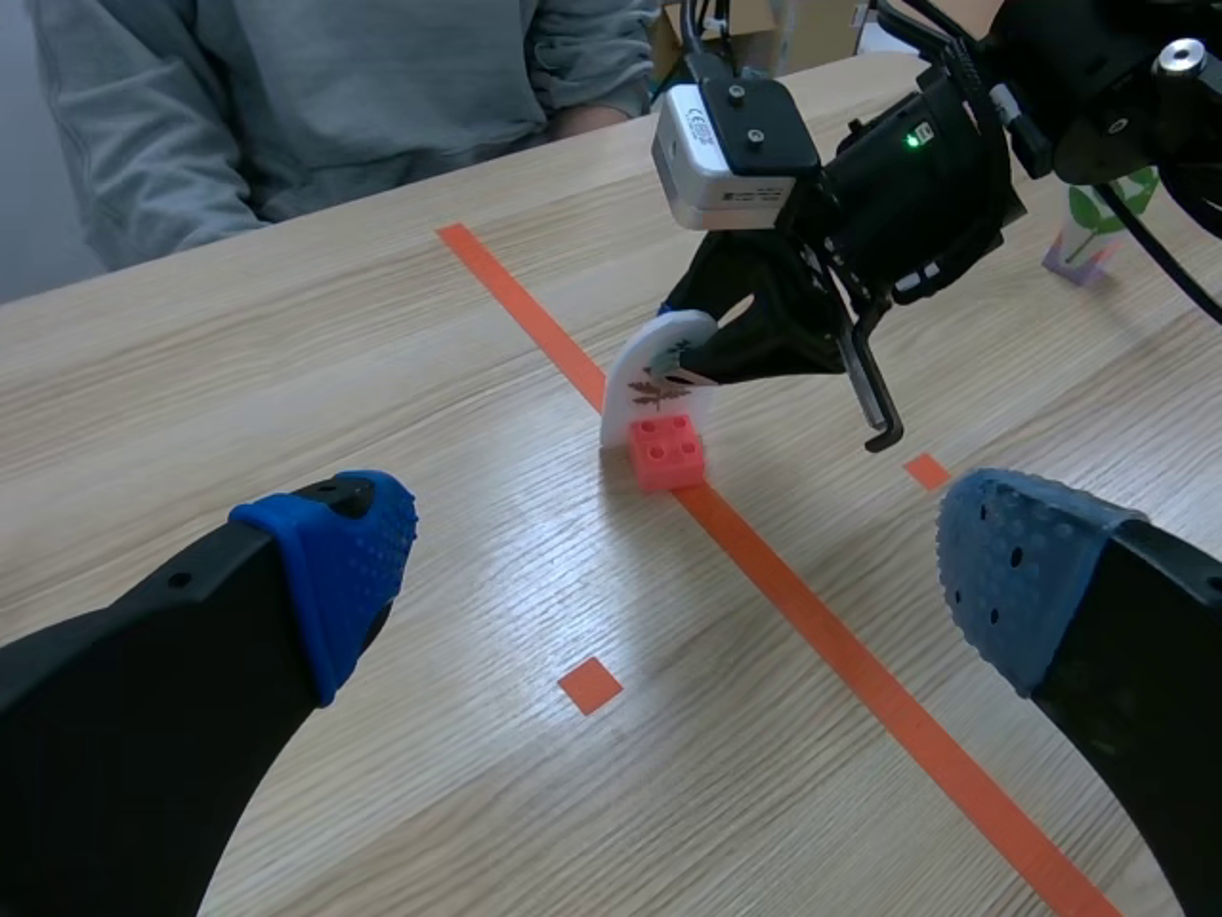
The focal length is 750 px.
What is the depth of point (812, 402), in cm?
43.0
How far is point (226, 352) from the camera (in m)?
0.435
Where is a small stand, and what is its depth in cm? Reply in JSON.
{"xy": [1093, 218], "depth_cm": 48.2}
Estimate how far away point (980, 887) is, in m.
0.280
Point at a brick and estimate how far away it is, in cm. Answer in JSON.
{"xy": [667, 453], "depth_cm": 37.7}
